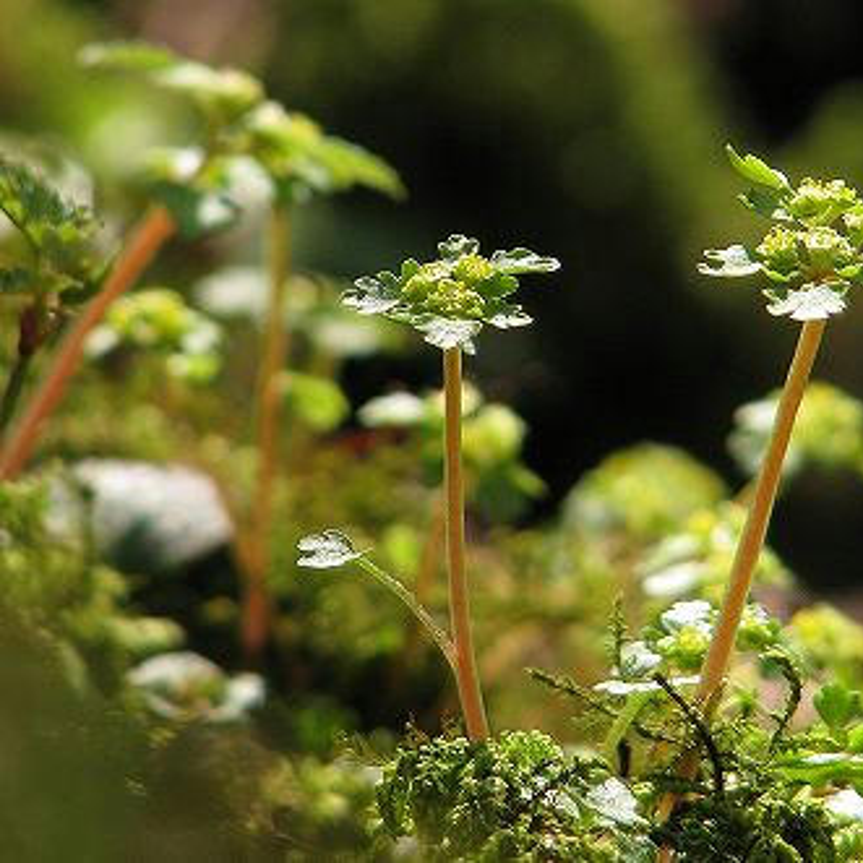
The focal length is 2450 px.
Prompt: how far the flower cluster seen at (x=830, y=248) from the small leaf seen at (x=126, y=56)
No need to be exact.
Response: 0.10 m.

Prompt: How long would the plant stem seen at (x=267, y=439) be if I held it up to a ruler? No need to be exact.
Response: 0.05 m.

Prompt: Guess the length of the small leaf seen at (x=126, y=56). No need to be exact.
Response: 0.01 m.

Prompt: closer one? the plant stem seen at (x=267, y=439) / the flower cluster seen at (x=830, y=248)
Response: The flower cluster.

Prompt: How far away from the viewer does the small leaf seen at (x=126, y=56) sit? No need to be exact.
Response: 0.28 m.

